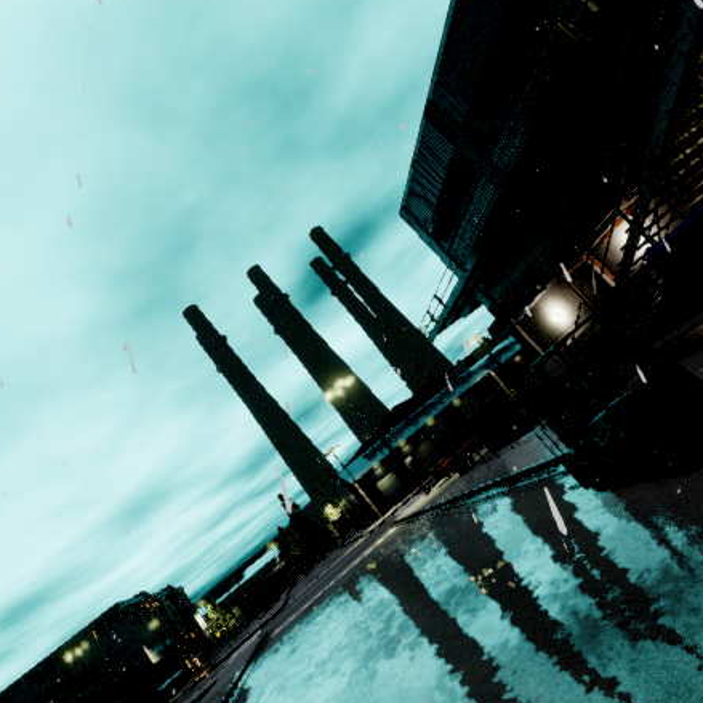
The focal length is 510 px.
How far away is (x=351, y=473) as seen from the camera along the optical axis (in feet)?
214

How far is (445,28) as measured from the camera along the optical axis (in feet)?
72.2

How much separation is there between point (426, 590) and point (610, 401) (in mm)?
6330

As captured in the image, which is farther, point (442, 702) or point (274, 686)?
point (274, 686)

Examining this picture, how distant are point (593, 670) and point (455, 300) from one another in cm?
2494

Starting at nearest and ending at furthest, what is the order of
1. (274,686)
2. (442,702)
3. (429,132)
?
(442,702) < (274,686) < (429,132)

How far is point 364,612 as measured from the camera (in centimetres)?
1430

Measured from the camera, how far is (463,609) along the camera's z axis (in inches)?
310

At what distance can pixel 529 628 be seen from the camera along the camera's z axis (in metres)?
5.53

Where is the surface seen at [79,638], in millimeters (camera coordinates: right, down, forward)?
(-40938, 43529, 77044)

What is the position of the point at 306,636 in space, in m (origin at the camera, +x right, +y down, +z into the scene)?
(-1.65, 10.86, 19.00)

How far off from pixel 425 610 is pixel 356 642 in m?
3.00

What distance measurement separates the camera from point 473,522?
45.8 ft

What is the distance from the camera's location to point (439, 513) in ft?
72.8

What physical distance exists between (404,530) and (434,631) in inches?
797

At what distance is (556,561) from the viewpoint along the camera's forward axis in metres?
6.72

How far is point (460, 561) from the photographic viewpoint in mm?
10981

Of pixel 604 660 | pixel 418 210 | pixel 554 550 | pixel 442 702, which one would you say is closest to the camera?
pixel 604 660

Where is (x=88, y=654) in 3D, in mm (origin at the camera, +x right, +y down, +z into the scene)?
(-39393, 45835, 76678)

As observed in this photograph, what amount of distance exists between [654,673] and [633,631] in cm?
64

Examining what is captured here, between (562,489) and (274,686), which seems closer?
(562,489)

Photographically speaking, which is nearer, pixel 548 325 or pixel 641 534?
pixel 641 534

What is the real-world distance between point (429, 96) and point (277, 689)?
82.3 ft
